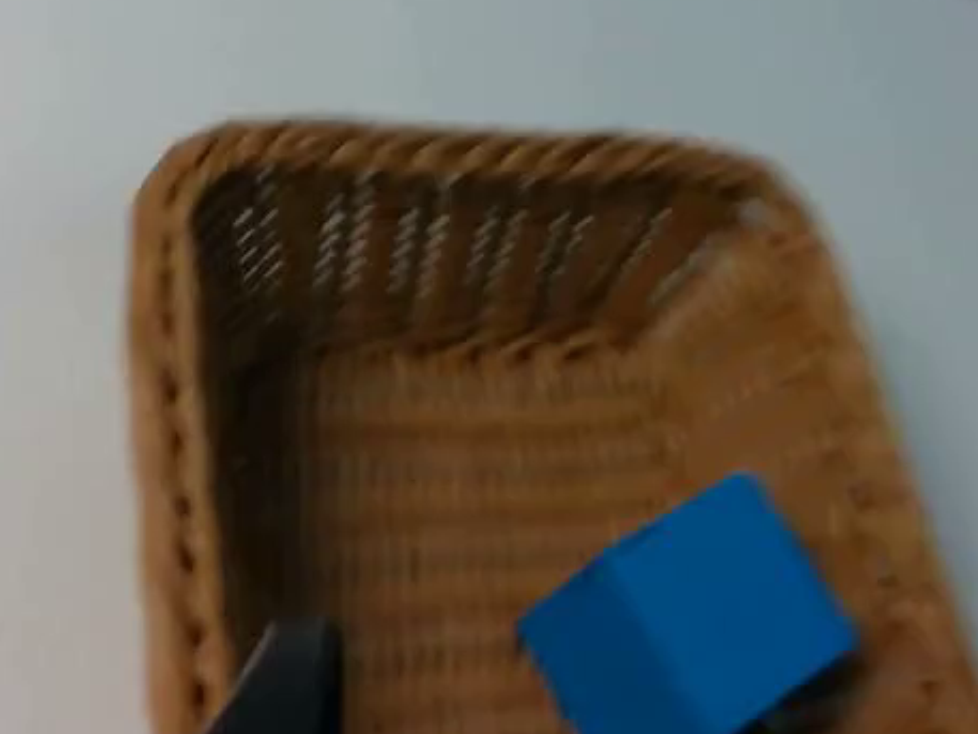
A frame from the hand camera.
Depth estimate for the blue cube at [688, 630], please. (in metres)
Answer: 0.307 metres
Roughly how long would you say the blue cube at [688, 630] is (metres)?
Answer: 0.074 metres
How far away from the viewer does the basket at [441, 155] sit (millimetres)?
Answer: 344 millimetres
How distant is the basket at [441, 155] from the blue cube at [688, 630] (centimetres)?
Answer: 13.4 centimetres
